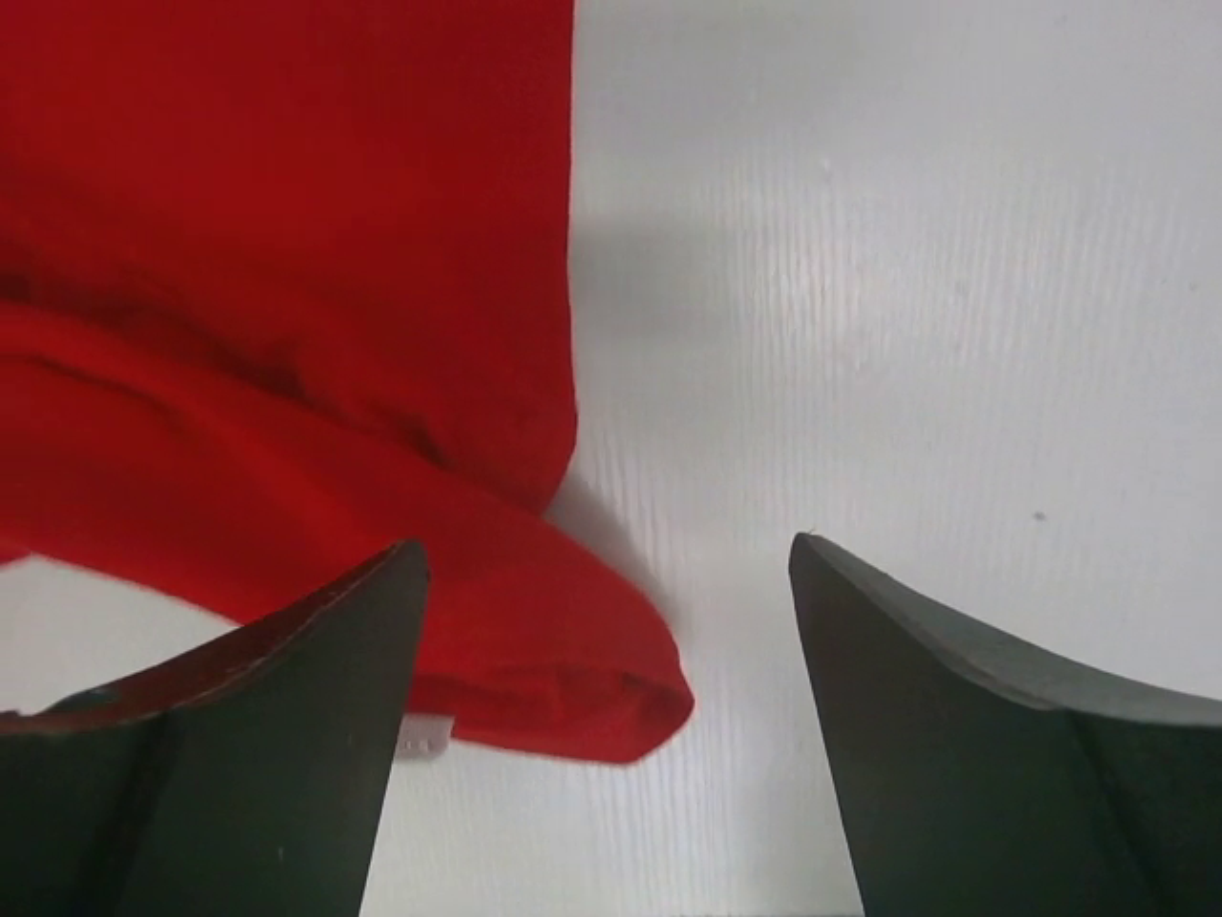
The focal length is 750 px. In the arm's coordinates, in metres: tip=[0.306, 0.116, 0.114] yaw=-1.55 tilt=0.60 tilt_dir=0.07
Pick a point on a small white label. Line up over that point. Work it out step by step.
Small white label: at (422, 734)
Spot straight below the gripper: (621, 437)
Offset right in the picture ≈ -0.057 m
Offset up in the picture ≈ -0.074 m
Picture right, in the arm's axes = (cos(yaw), sin(yaw)) = (cos(-1.55), sin(-1.55)) = (0.021, -1.000)
Picture up, in the arm's axes = (-sin(yaw), cos(yaw)) = (1.000, 0.021)
Move = offset right × picture right + offset up × picture up = -0.057 × (0.021, -1.000) + (-0.074) × (1.000, 0.021) = (-0.075, 0.055) m
New position = tip + move = (0.306, 0.116) + (-0.075, 0.055) = (0.231, 0.171) m
Length of the move = √((-0.075)² + 0.055²) = 0.093 m
Lined up to begin with (within 0.02 m)? 0.093 ≥ 0.02, so no
